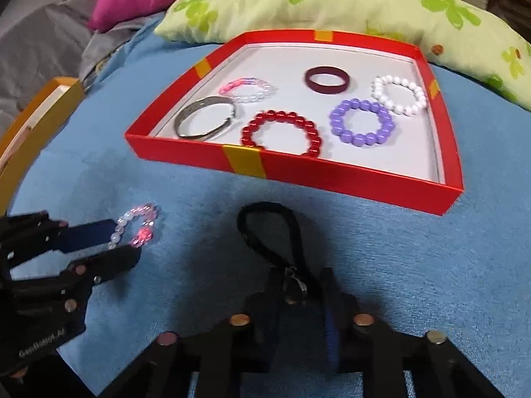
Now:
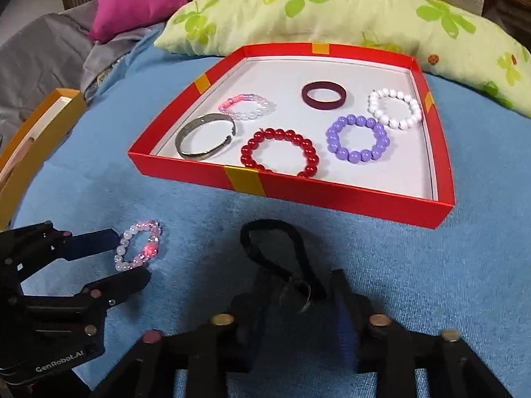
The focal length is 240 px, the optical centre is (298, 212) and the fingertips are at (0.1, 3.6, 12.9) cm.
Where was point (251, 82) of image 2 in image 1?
[252, 67]
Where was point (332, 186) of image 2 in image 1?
[337, 166]
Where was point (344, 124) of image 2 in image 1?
[347, 108]
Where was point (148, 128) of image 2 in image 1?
[146, 110]
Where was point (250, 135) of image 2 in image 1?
[251, 117]
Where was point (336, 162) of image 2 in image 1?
[340, 145]
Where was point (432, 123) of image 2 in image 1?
[438, 109]
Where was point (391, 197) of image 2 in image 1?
[398, 179]
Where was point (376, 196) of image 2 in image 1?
[383, 177]
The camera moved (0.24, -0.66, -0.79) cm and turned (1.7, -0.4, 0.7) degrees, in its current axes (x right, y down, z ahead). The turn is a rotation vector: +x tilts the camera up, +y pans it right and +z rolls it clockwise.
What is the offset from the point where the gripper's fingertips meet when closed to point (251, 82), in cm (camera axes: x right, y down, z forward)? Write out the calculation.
In image 1: (252, 67)
Lens distortion: too large to triangulate
Estimated depth ≈ 27.4 cm
Right of the camera ≈ -6.1 cm
Down from the camera ≈ -16.8 cm
From the fingertips = (right, down, depth) − fingertips = (-6.1, -16.8, 27.4) − (0.1, 3.6, 12.9) = (-6.2, -20.4, 14.5) cm
Would the fingertips close on that exact spot? no
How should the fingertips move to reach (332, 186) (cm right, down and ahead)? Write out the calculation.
In image 1: (337, 166)
Lens distortion: small
Corrected for the turn = (337, 166) rotated by (-1.7, 0.4, -0.7) degrees = (338, 173)
Disparity in y = 173 − 186 = -13 px
Pixels from centre = 173 − 212 = -39 px
Depth = (focal length × move down − pixels from centre × move ahead) ÷ disparity = (240 × (-0.66) − (-39) × (-0.79)) ÷ (-13) = (-158.4 − 30.81) ÷ (-13) = -189.21 ÷ (-13) = 14.6 cm
Right of the camera = (x − centre x) × depth ÷ focal length = (332 − 298) × 14.6 ÷ 240 = 2.1 cm
Down from the camera = (y − centre y) × depth ÷ focal length = (186 − 212) × 14.6 ÷ 240 = -1.6 cm
From the fingertips = (right, down, depth) − fingertips = (2.1, -1.6, 14.6) − (0.1, 3.6, 12.9) = (2.0, -5.2, 1.7) cm
Would the fingertips close on that exact spot? no
